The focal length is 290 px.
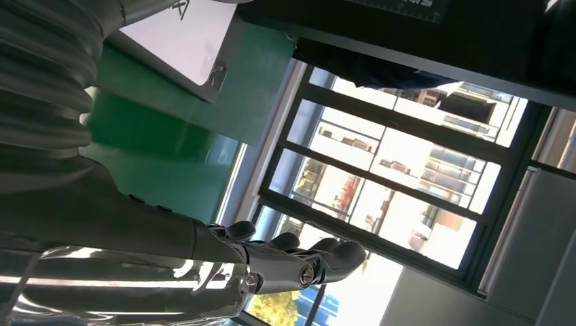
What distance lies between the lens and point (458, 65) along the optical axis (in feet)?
1.12

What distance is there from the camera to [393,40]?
1.197 ft

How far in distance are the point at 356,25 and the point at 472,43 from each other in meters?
0.14

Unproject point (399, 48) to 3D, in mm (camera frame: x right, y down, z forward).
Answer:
(140, -147, 362)

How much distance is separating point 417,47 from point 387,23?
49mm

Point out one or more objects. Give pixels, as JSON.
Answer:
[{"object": "white sign", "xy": [180, 37]}, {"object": "green table", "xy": [252, 95]}, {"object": "large dark-framed window", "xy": [401, 170]}]

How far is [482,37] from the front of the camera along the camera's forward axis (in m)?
0.33

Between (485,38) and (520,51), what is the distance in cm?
3.9

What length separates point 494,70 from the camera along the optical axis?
329 mm

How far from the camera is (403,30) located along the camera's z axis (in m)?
0.36

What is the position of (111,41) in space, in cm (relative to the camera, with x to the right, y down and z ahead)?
(-17.4, -12.4, 28.8)

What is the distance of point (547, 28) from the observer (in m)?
0.32

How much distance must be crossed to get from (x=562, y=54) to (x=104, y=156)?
55.9 cm

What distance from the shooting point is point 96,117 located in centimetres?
35.9

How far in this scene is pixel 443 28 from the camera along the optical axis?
1.141 feet
